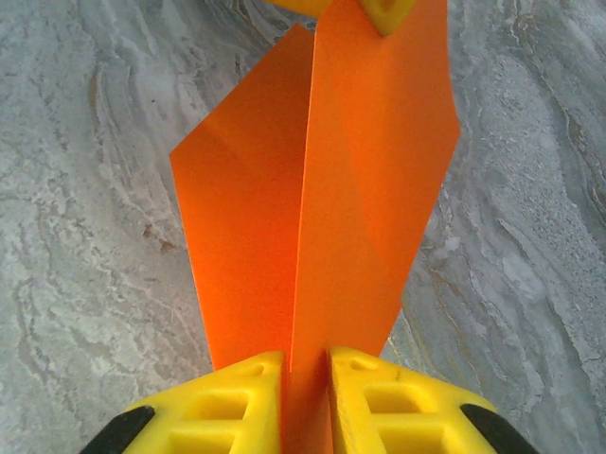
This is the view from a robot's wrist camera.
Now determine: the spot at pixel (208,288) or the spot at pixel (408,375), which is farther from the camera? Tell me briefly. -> That would be the spot at pixel (208,288).
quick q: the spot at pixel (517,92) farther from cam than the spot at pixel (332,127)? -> yep
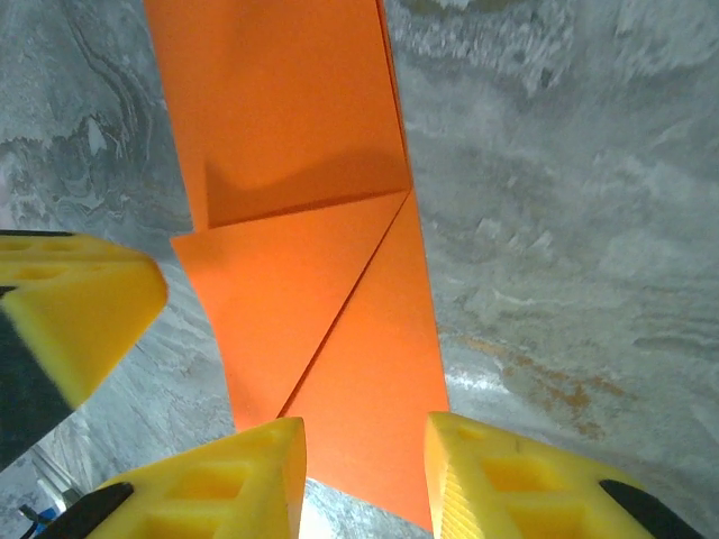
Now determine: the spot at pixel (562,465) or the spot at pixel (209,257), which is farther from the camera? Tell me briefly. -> That would be the spot at pixel (209,257).
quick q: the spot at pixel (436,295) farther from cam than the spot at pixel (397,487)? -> nope
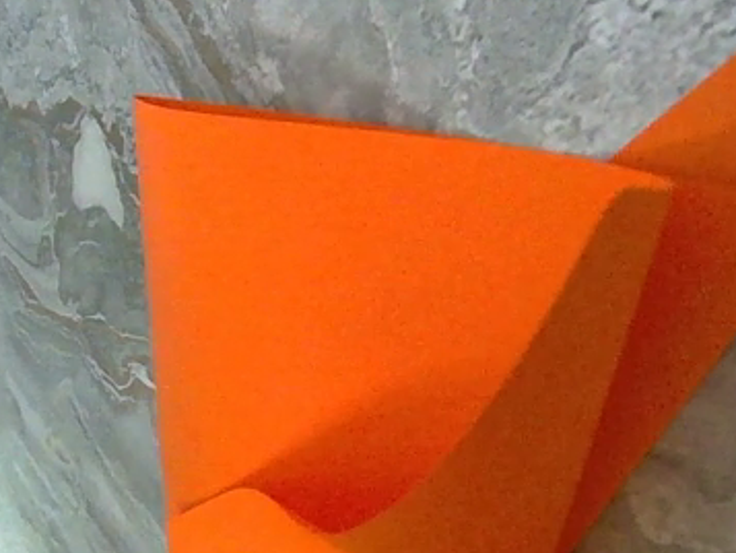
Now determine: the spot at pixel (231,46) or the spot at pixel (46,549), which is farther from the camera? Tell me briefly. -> That would be the spot at pixel (46,549).
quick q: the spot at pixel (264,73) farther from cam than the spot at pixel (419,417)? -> yep
